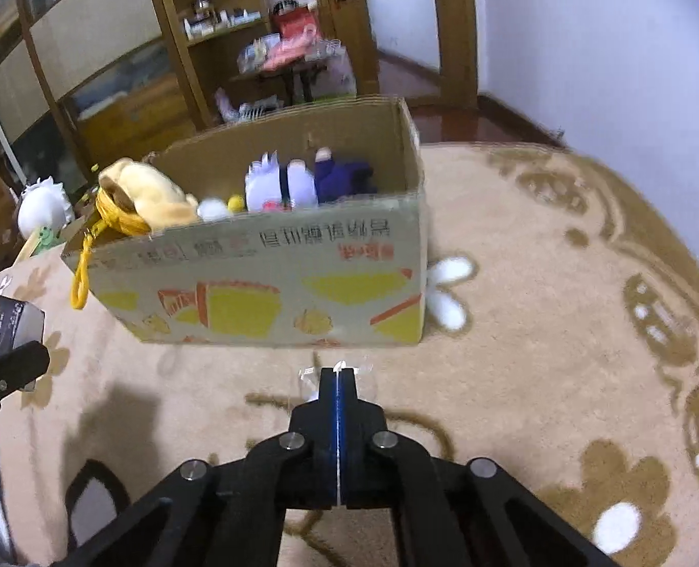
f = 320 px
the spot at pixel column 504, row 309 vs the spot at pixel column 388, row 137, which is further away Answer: spot at pixel column 388, row 137
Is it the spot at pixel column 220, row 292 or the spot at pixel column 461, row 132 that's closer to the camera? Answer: spot at pixel column 220, row 292
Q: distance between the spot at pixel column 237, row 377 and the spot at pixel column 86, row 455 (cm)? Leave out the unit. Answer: 16
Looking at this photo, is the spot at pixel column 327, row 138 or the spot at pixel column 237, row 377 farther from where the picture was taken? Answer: spot at pixel column 327, row 138
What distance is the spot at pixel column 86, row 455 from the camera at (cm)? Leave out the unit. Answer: 16
